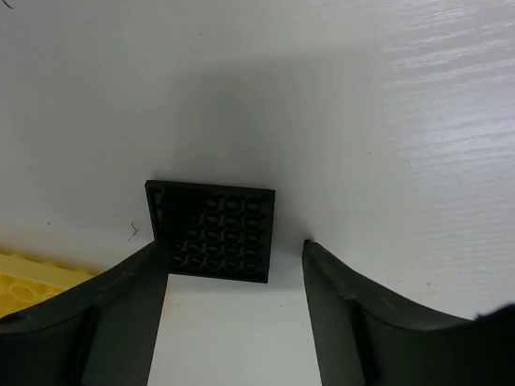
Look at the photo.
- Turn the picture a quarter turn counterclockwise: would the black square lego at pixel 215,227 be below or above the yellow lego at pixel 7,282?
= above
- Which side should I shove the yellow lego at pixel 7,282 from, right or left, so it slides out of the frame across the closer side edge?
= right
